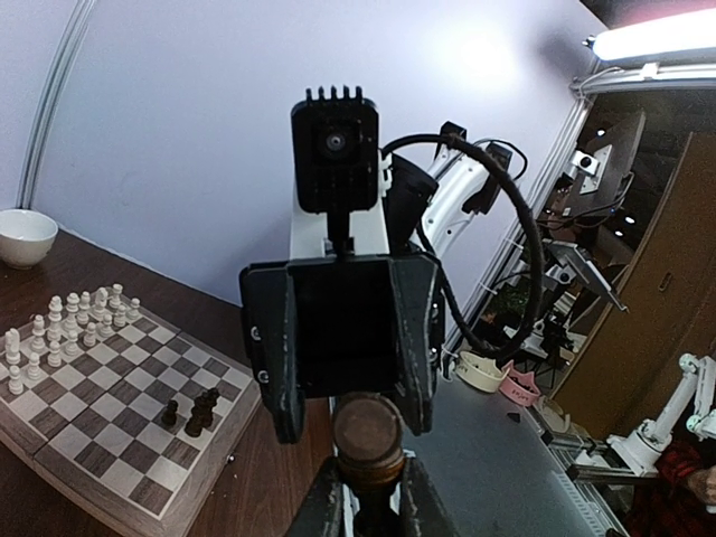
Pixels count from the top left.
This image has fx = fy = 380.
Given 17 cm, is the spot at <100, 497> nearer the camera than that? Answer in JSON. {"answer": false}
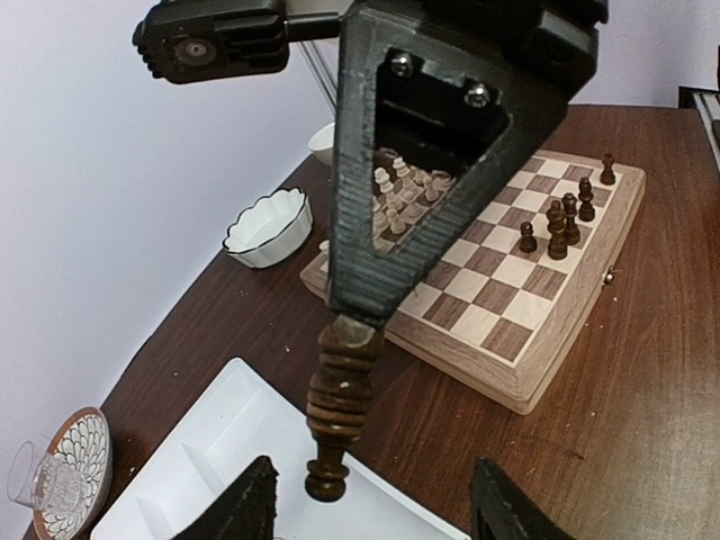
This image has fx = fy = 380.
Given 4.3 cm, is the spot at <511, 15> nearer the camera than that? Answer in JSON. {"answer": false}
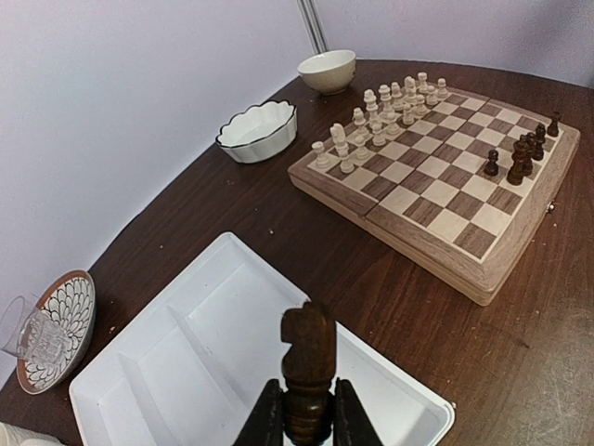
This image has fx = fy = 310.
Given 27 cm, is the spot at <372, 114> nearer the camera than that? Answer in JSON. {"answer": false}
